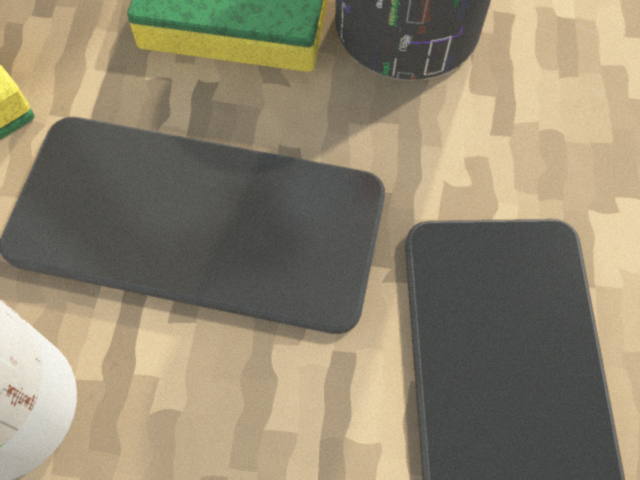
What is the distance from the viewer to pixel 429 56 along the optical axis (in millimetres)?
335

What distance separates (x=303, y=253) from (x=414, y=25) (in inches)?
4.38

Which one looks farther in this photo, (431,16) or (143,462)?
(431,16)

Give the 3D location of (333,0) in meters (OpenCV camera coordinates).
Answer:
(0.007, -0.125, 0.377)

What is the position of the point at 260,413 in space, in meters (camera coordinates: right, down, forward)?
(-0.024, 0.069, 0.287)

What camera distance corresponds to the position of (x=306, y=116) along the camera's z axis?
13.65 inches

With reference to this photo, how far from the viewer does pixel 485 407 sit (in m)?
0.281

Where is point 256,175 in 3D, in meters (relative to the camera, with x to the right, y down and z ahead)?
(-0.029, -0.029, 0.324)

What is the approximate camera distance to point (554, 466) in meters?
0.271

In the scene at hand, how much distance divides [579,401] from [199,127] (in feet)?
0.678

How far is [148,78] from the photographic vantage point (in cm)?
35.6

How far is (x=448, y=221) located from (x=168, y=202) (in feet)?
0.404

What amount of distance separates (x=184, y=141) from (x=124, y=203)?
0.131ft

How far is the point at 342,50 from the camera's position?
36.4cm

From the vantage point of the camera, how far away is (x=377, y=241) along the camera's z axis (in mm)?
319

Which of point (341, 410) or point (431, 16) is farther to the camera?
point (431, 16)

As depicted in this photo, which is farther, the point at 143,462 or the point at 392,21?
the point at 392,21

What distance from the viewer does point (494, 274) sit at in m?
0.304

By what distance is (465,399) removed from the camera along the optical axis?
0.925 ft

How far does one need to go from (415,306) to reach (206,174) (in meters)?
0.110

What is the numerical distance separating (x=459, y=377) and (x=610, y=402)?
0.060 meters
